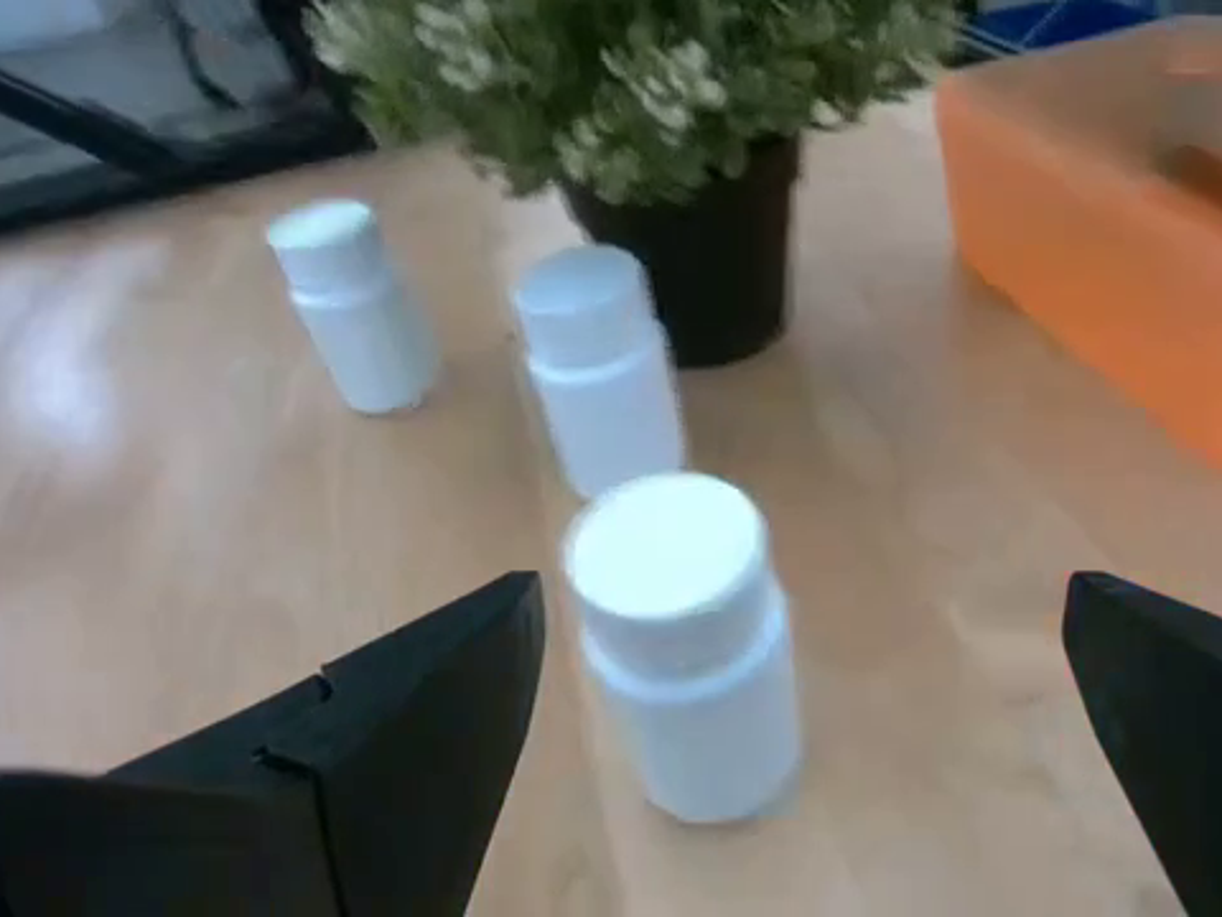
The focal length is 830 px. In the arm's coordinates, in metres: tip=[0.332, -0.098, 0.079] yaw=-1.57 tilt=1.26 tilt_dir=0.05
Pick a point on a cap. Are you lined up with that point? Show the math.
Cap: pixel (670, 571)
Going straight down, the gripper lands at: (850, 904)
Error right in the image ≈ -0.023 m
Error up in the image ≈ 0.026 m
Image right, in the arm's axes = (cos(yaw), sin(yaw)) = (cos(-1.57), sin(-1.57)) = (0.001, -1.000)
Image up, in the arm's axes = (-sin(yaw), cos(yaw)) = (1.000, 0.001)
Move = error right × image right + error up × image up = -0.023 × (0.001, -1.000) + 0.026 × (1.000, 0.001) = (0.026, 0.023) m
Goal = tip + move = (0.332, -0.098) + (0.026, 0.023) = (0.358, -0.075) m
Length of the move = √(0.026² + 0.023²) = 0.035 m
Lined up (within 0.02 m)? 0.035 ≥ 0.02, so no
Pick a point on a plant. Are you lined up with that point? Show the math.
Plant: pixel (607, 92)
Going straight down, the gripper lands at: (850, 904)
Error right in the image ≈ -0.032 m
Error up in the image ≈ 0.126 m
Image right, in the arm's axes = (cos(yaw), sin(yaw)) = (cos(-1.57), sin(-1.57)) = (0.001, -1.000)
Image up, in the arm's axes = (-sin(yaw), cos(yaw)) = (1.000, 0.001)
Move = error right × image right + error up × image up = -0.032 × (0.001, -1.000) + 0.126 × (1.000, 0.001) = (0.126, 0.032) m
Goal = tip + move = (0.332, -0.098) + (0.126, 0.032) = (0.458, -0.066) m
Length of the move = √(0.126² + 0.032²) = 0.130 m
Lined up (within 0.02 m)? 0.130 ≥ 0.02, so no
